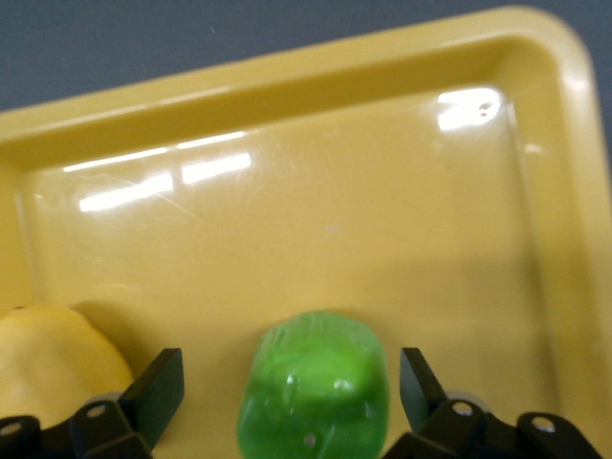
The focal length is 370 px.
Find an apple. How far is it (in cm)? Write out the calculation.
Pixel: (316, 387)
Edges: (247, 385), (387, 385)
Size in pixels = 387 − 247 = 140 px
Actual size ≈ 6.0 cm
Depth = focal length × actual size / size in pixels = 370 × 6.0 / 140 = 15.9 cm
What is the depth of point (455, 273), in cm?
20.2
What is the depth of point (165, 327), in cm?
21.4
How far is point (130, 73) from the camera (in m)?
0.215
